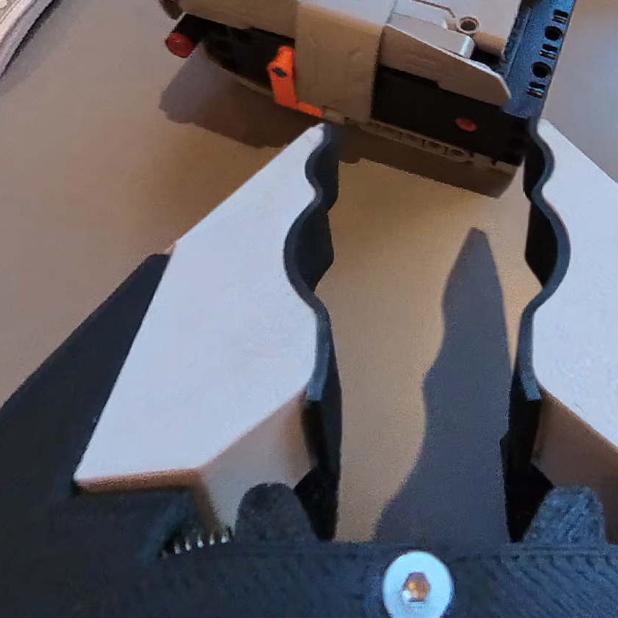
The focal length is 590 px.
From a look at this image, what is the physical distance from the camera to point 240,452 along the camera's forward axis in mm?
73

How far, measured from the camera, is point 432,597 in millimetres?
57

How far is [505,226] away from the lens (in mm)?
176

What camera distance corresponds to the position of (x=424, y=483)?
0.521ft

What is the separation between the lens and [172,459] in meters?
0.07

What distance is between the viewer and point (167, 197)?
0.19 m
